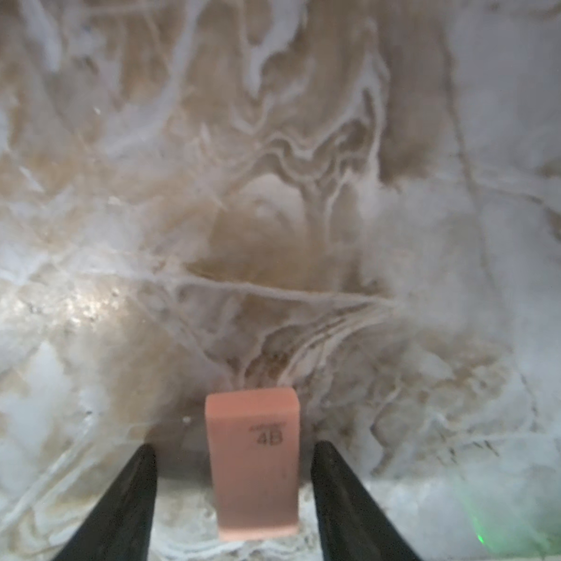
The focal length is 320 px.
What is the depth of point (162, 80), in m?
0.07
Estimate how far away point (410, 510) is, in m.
0.11
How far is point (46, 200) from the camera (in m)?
0.07
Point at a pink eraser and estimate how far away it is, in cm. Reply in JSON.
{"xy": [250, 419], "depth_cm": 8.3}
